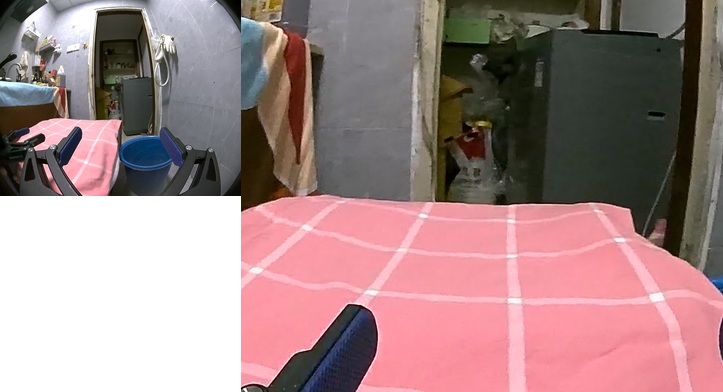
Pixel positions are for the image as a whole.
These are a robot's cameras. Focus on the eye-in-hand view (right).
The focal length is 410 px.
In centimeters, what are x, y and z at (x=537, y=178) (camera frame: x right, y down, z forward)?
(18.3, -5.8, 134.6)

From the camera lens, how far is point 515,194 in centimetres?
165.5

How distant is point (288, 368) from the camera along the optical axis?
82mm

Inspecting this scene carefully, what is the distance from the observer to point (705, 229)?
98.3 centimetres

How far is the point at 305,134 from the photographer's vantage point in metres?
0.683

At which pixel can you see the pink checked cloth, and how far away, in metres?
[509,342], 0.240 metres

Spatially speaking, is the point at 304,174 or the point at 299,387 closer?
the point at 299,387

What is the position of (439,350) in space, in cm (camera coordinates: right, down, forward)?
(-2.7, 9.1, 23.0)

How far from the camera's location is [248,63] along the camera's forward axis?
449 mm

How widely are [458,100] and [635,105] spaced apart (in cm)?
81.9

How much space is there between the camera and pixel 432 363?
0.219 metres

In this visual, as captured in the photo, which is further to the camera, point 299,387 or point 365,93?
point 365,93

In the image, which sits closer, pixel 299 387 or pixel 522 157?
pixel 299 387

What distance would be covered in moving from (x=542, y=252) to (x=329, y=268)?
0.198 m

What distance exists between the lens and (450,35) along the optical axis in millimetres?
1883

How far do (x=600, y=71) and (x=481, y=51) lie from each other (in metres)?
0.783

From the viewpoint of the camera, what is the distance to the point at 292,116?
2.061 feet

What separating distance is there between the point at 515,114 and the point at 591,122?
435 millimetres
